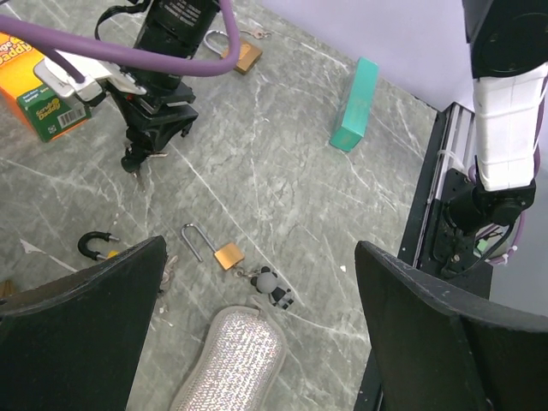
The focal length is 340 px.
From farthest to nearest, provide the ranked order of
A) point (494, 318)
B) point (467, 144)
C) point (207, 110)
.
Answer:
point (467, 144) > point (207, 110) > point (494, 318)

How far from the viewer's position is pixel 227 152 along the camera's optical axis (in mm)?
499

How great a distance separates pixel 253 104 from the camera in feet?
1.812

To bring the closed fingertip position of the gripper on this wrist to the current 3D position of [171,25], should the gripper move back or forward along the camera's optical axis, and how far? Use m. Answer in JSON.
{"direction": "forward", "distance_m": 0.152}

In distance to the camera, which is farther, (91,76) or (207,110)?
(207,110)

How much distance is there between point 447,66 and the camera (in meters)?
0.663

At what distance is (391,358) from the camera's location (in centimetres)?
10.4

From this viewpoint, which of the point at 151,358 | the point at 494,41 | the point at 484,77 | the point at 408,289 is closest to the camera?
the point at 408,289

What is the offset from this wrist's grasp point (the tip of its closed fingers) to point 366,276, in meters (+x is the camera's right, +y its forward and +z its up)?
(0.043, -0.017, -0.009)

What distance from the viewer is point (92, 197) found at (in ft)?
1.358

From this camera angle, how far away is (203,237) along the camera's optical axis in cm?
42.9

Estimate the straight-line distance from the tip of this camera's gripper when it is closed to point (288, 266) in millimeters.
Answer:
307

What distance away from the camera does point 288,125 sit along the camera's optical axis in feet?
1.823

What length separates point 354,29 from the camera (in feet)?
2.237

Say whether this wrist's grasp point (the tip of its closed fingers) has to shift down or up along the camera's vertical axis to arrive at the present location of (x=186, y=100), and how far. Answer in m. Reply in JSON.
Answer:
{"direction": "up", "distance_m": 0.143}

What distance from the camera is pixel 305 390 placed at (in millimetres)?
389

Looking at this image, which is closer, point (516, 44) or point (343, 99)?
point (516, 44)

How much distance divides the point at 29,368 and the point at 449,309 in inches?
3.57

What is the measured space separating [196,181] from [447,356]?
42.3 centimetres

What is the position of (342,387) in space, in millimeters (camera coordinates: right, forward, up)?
(84, 402, -217)

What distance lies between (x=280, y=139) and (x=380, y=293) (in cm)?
44.6

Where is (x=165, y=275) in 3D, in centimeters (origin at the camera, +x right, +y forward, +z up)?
(-12.7, 39.6, -8.0)

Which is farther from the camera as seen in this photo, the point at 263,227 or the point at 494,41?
the point at 263,227

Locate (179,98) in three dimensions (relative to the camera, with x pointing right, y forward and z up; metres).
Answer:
(-0.104, 0.372, 0.122)

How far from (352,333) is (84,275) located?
0.398 m

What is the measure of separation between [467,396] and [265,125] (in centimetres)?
50.7

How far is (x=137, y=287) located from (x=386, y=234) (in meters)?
0.457
